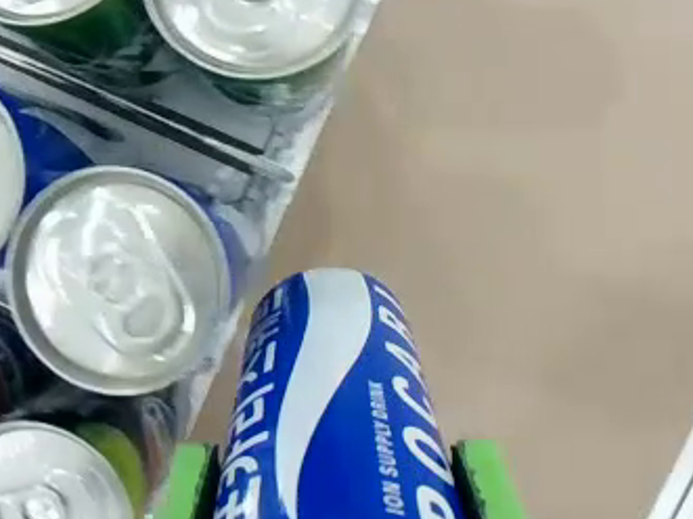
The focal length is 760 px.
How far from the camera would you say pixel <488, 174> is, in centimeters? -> Somewhere near 31.4 centimeters.
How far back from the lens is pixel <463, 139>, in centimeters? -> Depth: 31.2 centimeters.
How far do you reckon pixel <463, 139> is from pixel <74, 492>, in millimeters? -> Best guess: 209 millimeters.
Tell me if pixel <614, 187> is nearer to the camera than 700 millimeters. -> yes
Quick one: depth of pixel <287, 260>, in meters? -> 0.310 meters.
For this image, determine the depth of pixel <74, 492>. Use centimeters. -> The camera is 18.6 centimeters from pixel <74, 492>.
